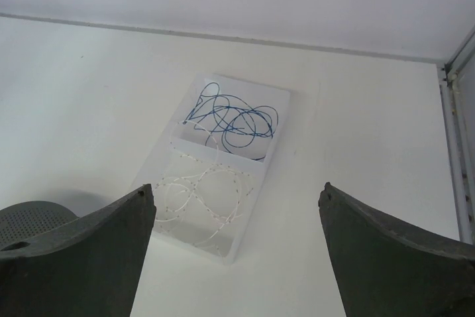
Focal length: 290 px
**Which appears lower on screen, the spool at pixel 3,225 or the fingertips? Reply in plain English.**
The spool at pixel 3,225 is lower in the picture.

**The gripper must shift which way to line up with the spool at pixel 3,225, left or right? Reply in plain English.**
With the gripper as reference, the spool at pixel 3,225 sits to the left.

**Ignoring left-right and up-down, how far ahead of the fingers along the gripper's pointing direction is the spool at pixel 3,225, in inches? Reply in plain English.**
In the gripper's forward direction, the gap from the tips to the spool at pixel 3,225 measures 3.5 inches.

